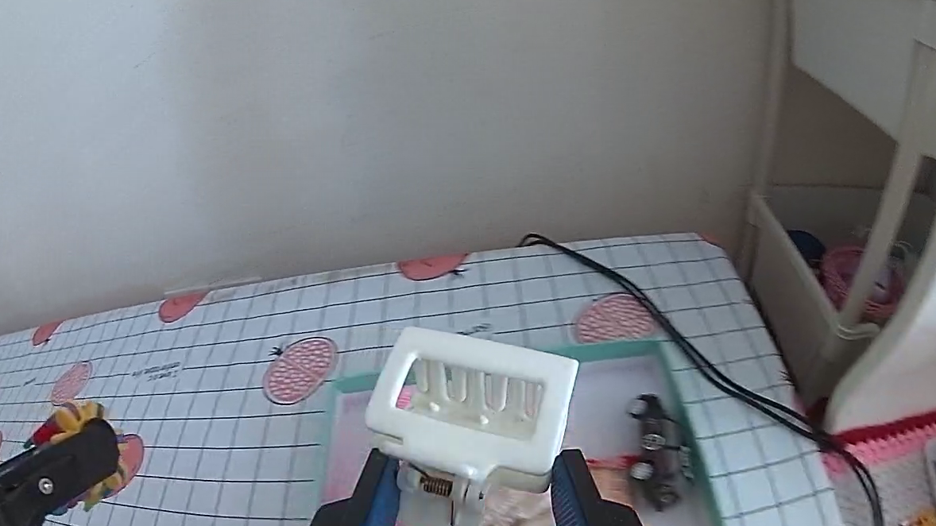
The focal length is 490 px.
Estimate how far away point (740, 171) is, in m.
0.434
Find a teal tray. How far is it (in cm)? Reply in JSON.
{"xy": [698, 471], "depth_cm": 24.8}
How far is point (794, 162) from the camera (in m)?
0.400
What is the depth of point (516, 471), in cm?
10.9
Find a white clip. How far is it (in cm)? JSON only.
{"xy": [469, 408], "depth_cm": 12.9}
